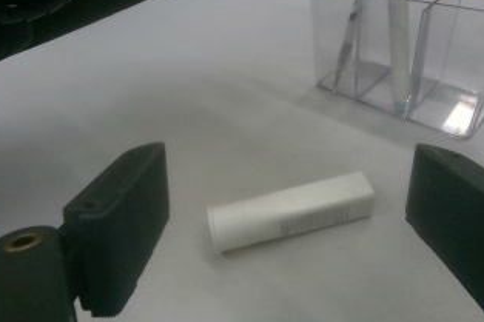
Judging by the image, how wide do you think the white tube near (x=319, y=204) is in inches?
Answer:
0.9 inches
how long is the thing, the white tube near (x=319, y=204)
Answer in inches.
Answer:
3.4 inches
Estimate depth: the holder near (x=420, y=34). Answer in inches.
Answer:
7.9 inches
Based on this photo, what's the distance between the holder near (x=420, y=34) and the white tube near (x=319, y=204) in inches?
Answer:
4.7 inches
